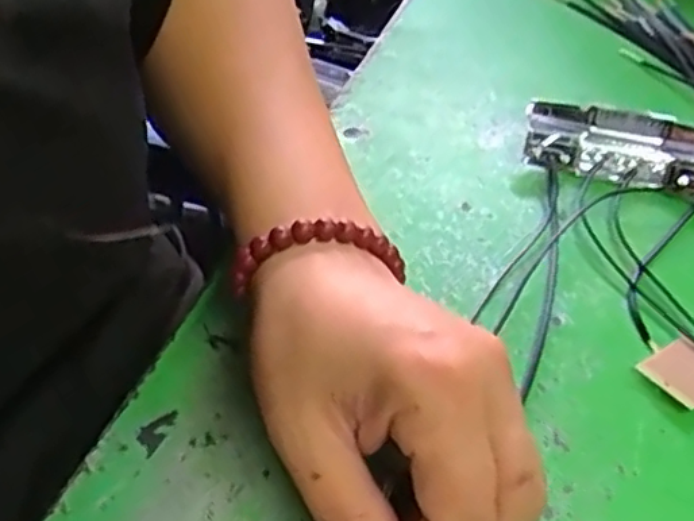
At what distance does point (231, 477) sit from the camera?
260mm

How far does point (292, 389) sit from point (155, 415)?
75mm

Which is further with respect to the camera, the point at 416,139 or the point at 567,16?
the point at 567,16

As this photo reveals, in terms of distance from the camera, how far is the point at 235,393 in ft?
0.93

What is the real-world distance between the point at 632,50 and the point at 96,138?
38.2 centimetres

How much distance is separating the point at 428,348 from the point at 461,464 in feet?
0.11

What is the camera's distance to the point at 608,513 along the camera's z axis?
0.26 meters

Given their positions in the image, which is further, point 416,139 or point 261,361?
point 416,139

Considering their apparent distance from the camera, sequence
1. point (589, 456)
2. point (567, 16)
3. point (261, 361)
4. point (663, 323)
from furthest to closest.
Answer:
point (567, 16)
point (663, 323)
point (589, 456)
point (261, 361)

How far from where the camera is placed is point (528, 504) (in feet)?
0.71

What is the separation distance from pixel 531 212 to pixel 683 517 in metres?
0.16

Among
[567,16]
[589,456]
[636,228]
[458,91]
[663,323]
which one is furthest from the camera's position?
[567,16]

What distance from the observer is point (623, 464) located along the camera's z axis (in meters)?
0.27

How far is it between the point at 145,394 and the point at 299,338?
0.273 ft

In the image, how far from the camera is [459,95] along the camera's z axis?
45.3 cm

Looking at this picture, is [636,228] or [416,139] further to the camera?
[416,139]

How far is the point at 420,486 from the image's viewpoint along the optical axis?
21.1 centimetres

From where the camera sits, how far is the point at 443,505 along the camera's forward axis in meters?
0.21

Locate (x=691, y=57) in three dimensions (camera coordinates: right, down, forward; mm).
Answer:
(208, -123, 471)

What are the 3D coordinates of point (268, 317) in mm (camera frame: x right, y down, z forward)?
(-25, 18, 245)

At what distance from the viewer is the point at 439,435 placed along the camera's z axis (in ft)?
0.68

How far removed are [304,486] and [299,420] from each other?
1.9cm

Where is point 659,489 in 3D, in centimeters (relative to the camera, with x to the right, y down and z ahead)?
(10.7, 7.8, 26.4)
